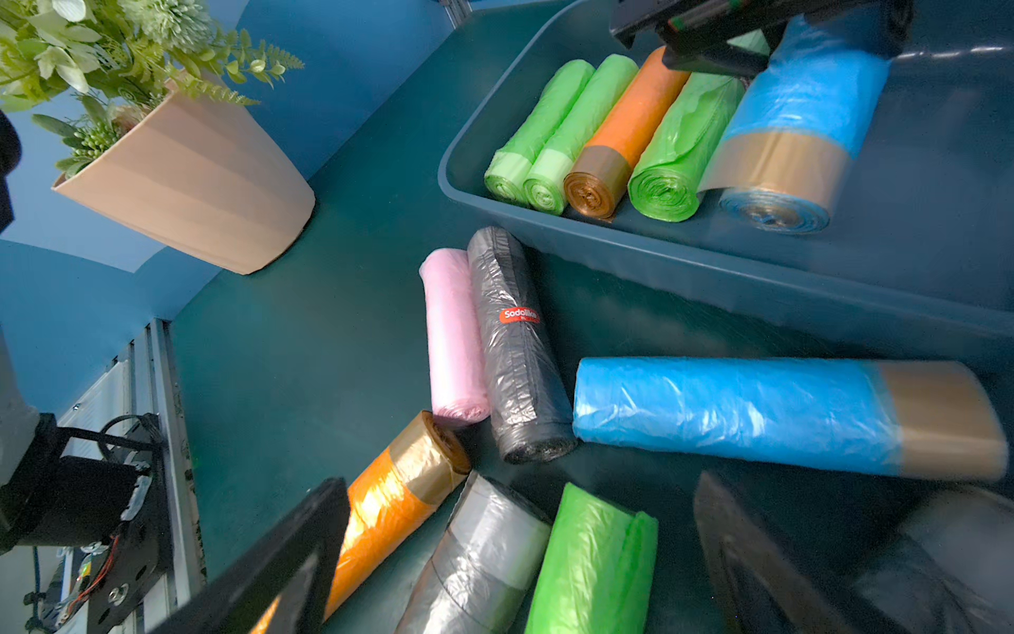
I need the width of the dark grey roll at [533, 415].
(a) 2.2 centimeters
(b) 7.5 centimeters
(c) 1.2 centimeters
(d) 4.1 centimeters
d

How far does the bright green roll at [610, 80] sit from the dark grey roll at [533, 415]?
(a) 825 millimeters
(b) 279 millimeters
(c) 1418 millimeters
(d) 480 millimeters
b

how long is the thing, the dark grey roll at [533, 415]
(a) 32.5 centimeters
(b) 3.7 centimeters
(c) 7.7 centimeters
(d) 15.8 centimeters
d

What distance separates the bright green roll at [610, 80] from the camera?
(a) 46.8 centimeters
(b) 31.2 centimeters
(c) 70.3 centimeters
b

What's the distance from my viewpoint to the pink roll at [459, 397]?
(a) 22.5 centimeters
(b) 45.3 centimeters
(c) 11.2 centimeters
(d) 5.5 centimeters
a

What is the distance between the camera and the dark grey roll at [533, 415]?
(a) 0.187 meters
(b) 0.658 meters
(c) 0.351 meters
a

